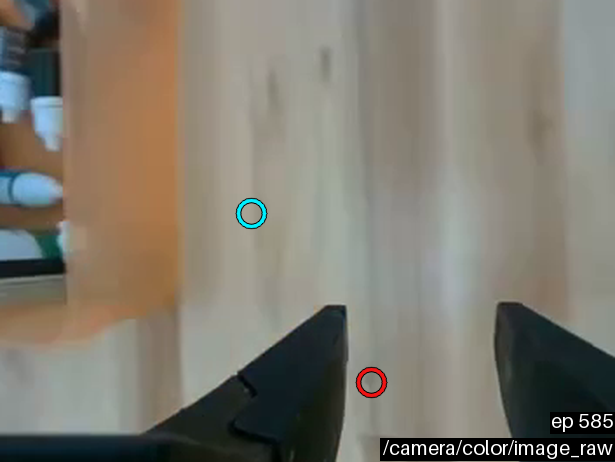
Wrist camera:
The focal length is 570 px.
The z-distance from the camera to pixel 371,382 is 230 millimeters.
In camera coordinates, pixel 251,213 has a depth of 256 millimeters.
